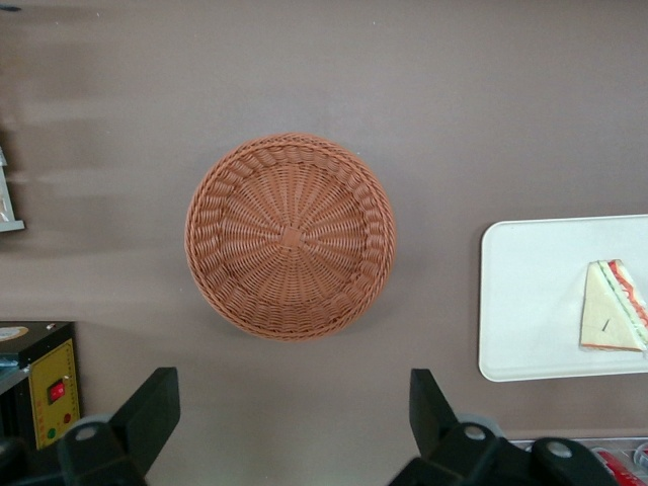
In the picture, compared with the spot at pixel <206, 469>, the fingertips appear higher.
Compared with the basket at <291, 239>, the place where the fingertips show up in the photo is lower.
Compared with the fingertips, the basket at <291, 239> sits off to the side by 39 millimeters to the left.
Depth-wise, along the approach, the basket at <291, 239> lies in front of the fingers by 428 millimeters.
